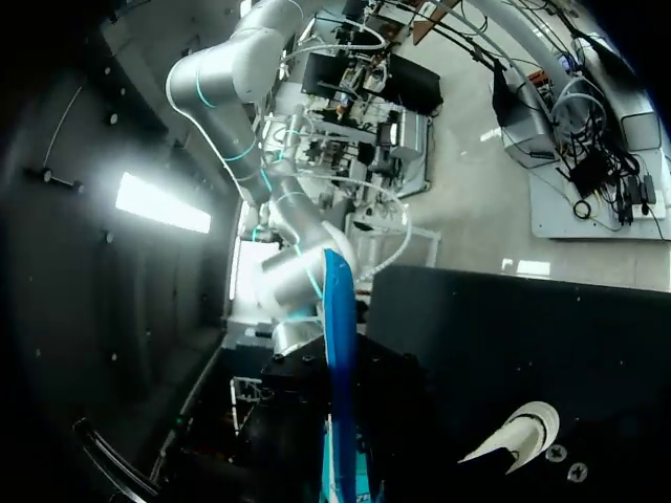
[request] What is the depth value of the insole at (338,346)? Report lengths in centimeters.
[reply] 8
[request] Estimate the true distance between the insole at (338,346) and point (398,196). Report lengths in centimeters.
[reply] 207
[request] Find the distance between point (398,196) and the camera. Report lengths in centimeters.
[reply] 199
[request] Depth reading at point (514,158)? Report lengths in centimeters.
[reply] 65
